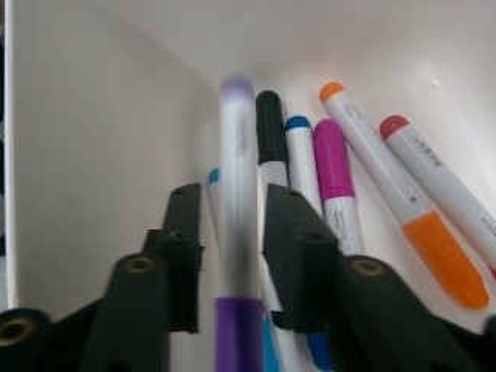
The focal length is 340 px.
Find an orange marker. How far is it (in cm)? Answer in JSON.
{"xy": [427, 233], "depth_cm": 16.1}
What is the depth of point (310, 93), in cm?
20.2
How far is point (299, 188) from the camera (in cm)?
18.2
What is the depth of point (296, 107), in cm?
20.4
